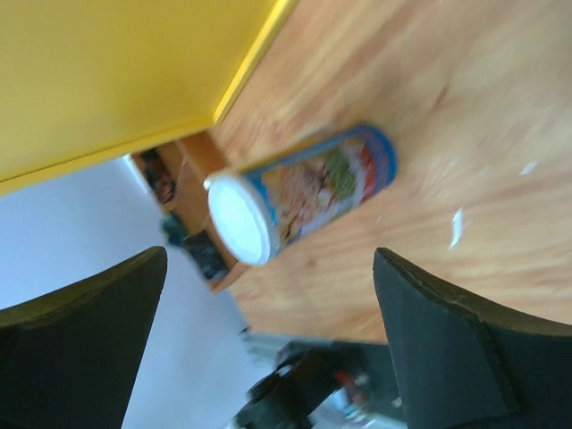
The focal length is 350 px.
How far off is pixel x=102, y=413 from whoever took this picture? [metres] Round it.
approximately 0.10 m

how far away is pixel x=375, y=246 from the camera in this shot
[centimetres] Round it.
approximately 35 cm

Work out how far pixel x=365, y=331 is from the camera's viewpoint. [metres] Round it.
approximately 0.42 m

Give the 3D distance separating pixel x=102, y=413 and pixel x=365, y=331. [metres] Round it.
approximately 0.36 m

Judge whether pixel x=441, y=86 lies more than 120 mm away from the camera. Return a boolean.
true

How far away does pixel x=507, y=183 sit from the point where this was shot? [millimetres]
approximately 229 mm

